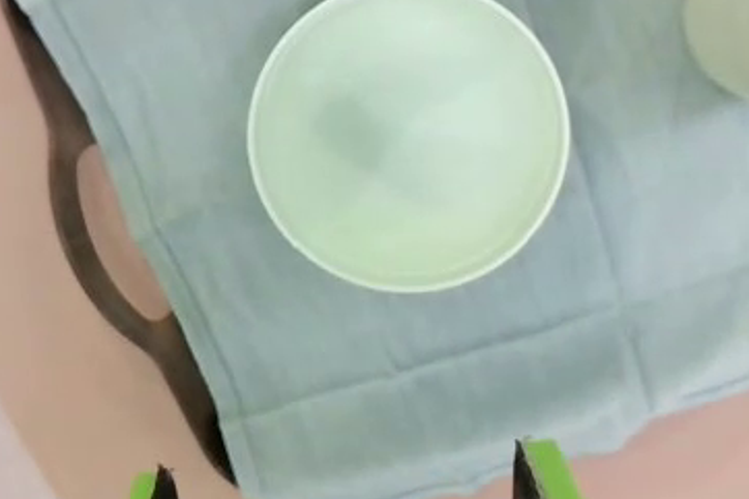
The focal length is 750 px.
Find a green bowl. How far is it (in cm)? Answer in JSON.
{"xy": [410, 135], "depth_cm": 30.5}
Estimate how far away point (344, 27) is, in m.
0.288
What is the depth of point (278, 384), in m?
0.357
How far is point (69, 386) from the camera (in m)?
0.379
